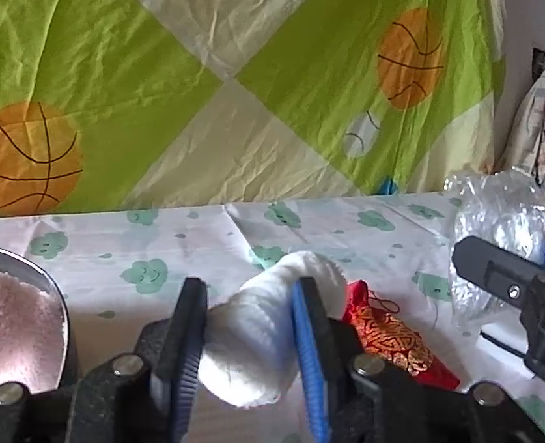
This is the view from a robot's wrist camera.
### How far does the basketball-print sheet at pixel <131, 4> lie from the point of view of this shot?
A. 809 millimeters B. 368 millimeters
B

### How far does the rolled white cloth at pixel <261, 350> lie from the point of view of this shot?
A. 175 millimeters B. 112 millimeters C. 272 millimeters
B

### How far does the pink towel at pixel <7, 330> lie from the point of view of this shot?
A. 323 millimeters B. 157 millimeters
B

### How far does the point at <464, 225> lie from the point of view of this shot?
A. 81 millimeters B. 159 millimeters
B

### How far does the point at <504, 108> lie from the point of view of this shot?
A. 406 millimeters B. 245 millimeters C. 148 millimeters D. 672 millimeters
D

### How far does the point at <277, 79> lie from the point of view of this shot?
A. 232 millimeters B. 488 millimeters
B

